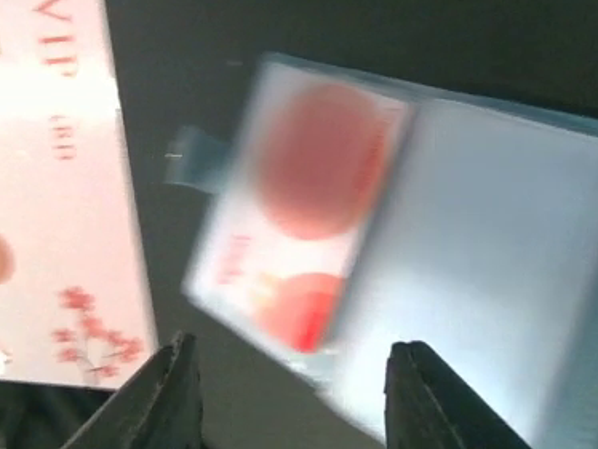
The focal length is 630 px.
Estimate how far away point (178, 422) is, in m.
0.086
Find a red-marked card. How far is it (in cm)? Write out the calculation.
Position in the image: (322, 136)
Opposite edges: (248, 332), (340, 80)
Size in pixels = sqrt((340 - 248)^2 + (332 - 80)^2) = 268 px
Actual size: about 9.2 cm
Distance from the camera = focal length * actual size / size in pixels = 630 * 9.2 / 268 = 21.6 cm
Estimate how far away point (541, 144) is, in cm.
16.4
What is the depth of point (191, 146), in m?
0.220
